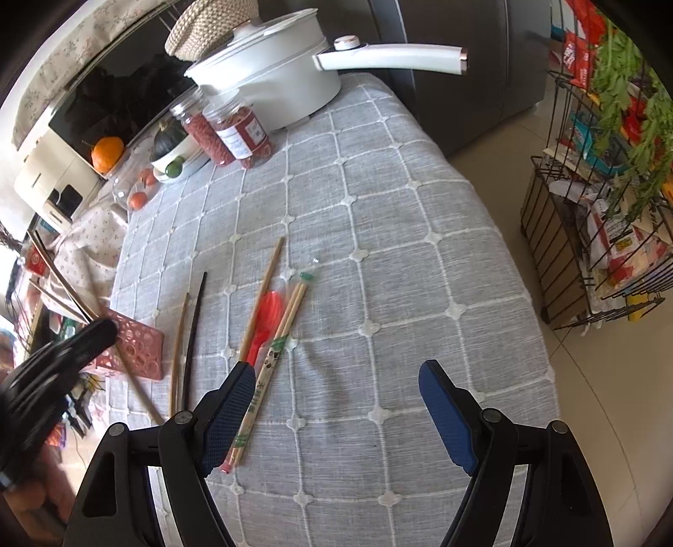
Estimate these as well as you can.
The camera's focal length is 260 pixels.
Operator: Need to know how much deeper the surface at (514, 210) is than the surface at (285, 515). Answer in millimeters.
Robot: 343
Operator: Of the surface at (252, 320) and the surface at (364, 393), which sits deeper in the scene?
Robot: surface at (252, 320)
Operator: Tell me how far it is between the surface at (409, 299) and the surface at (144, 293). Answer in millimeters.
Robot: 378
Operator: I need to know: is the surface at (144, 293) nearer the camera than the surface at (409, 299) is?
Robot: No.
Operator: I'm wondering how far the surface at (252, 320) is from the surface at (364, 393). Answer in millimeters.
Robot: 124
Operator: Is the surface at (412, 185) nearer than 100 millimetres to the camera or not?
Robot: No.
